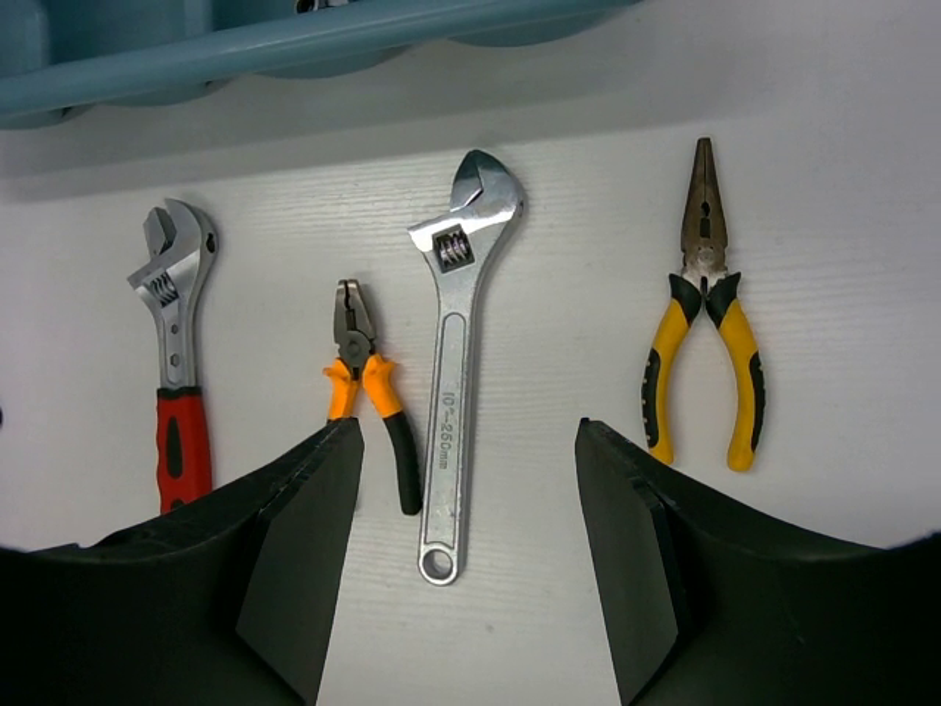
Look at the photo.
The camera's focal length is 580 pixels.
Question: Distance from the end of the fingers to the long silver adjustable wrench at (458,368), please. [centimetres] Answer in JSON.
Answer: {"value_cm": 17.6}

